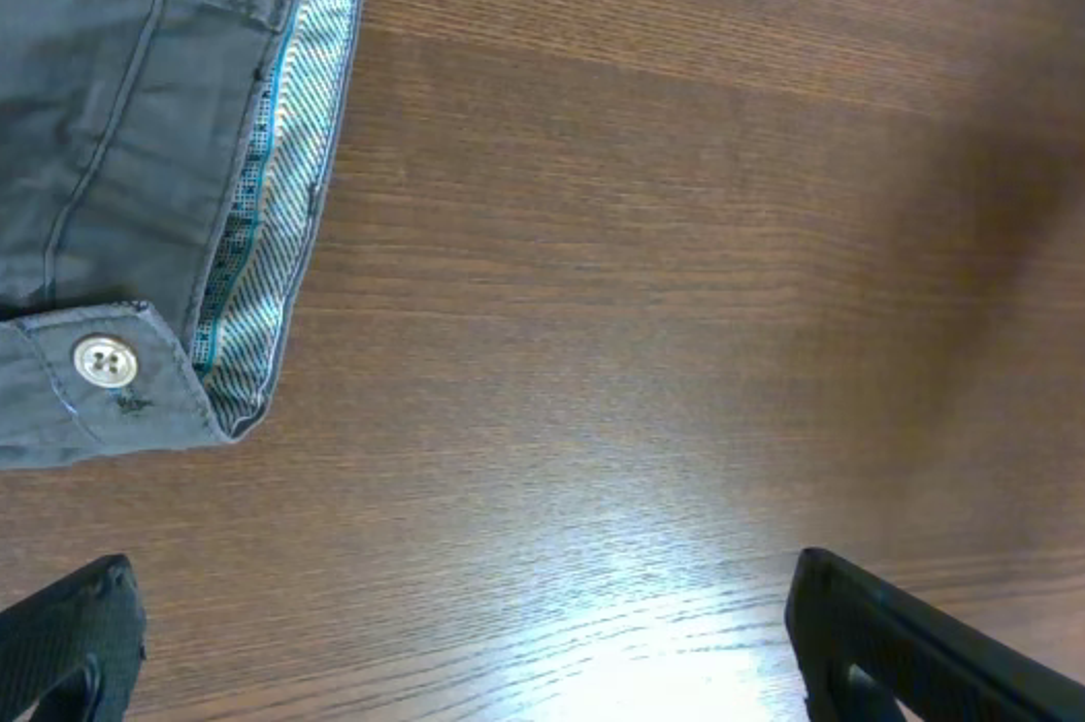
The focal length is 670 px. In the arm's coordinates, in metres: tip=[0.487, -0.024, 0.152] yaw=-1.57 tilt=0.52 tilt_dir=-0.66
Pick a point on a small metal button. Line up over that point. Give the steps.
Small metal button: pixel (104, 357)
Going straight down, the gripper lands at: (321, 419)
Error right in the picture ≈ -0.062 m
Error up in the picture ≈ 0.027 m
Picture right, in the arm's axes = (cos(yaw), sin(yaw)) = (cos(-1.57), sin(-1.57)) = (0.001, -1.000)
Picture up, in the arm's axes = (-sin(yaw), cos(yaw)) = (1.000, 0.001)
Move = error right * picture right + error up * picture up = -0.062 * (0.001, -1.000) + 0.027 * (1.000, 0.001) = (0.027, 0.062) m
Target = tip + move = (0.487, -0.024) + (0.027, 0.062) = (0.514, 0.038) m
Distance to move = sqrt(0.027^2 + 0.062^2) = 0.068 m
Lined up to begin with (within 0.02 m)? 0.068 >= 0.02, so no
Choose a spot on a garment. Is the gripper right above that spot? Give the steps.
Garment: pixel (77, 126)
Going straight down, the gripper lands at: (321, 419)
Error right in the picture ≈ -0.073 m
Error up in the picture ≈ 0.090 m
Picture right, in the arm's axes = (cos(yaw), sin(yaw)) = (cos(-1.57), sin(-1.57)) = (0.001, -1.000)
Picture up, in the arm's axes = (-sin(yaw), cos(yaw)) = (1.000, 0.001)
Move = error right * picture right + error up * picture up = -0.073 * (0.001, -1.000) + 0.090 * (1.000, 0.001) = (0.090, 0.073) m
Target = tip + move = (0.487, -0.024) + (0.090, 0.073) = (0.577, 0.049) m
Distance to move = sqrt(0.090^2 + 0.073^2) = 0.116 m
Lined up (within 0.02 m)? 0.116 >= 0.02, so no
